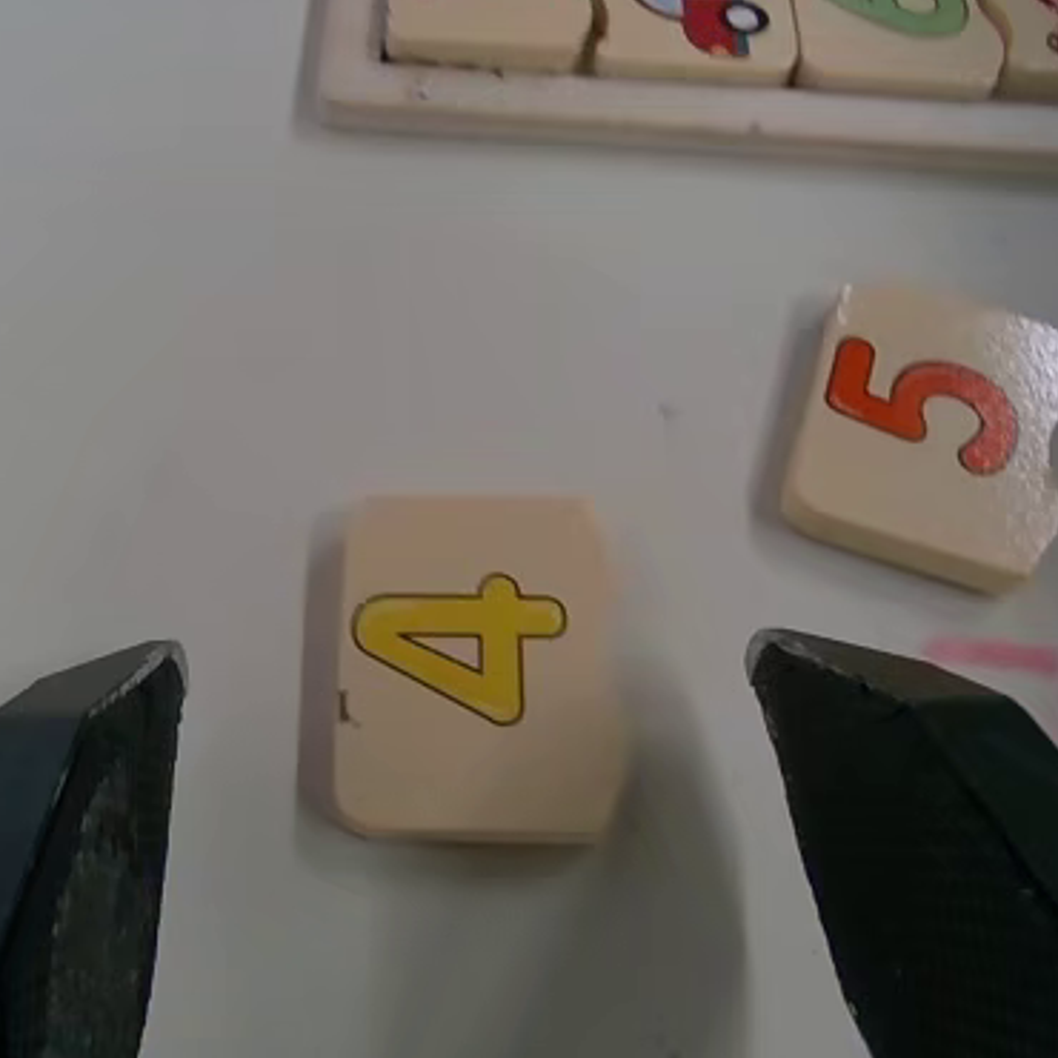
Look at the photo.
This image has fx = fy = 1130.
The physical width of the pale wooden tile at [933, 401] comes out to 1 inch.
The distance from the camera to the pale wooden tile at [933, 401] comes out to 5 inches.
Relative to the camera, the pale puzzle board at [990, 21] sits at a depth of 6 inches.
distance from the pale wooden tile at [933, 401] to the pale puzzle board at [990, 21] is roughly 3 inches
